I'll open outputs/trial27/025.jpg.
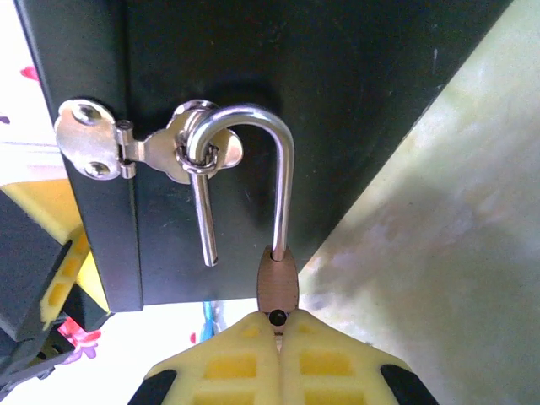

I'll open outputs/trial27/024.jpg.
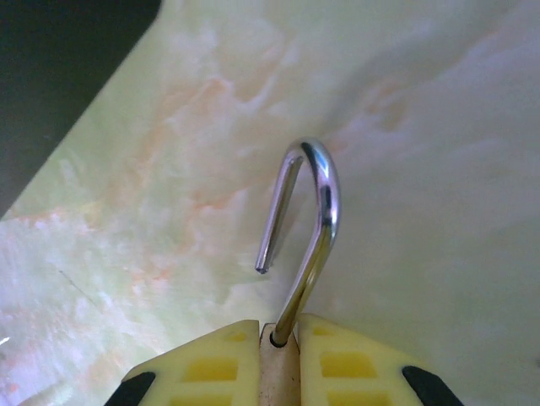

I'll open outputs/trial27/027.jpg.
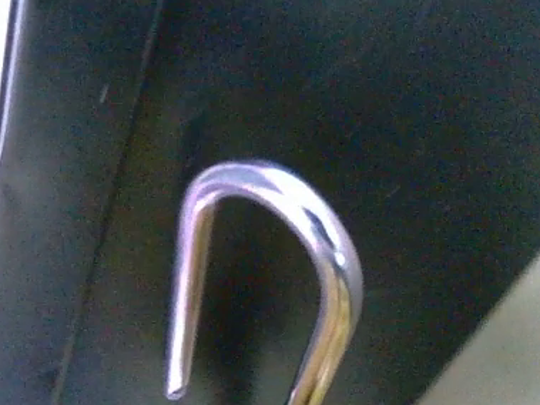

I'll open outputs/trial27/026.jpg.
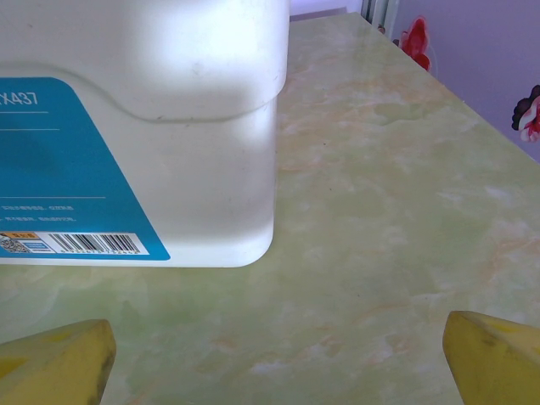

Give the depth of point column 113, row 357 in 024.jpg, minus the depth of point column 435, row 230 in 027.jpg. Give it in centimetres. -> 10.4 cm
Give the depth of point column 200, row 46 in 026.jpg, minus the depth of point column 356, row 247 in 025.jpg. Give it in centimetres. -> -3.5 cm
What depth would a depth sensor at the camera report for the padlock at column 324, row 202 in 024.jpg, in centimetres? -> around 7.0 cm
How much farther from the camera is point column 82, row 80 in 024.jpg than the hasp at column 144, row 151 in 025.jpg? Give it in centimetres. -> 3.9 cm
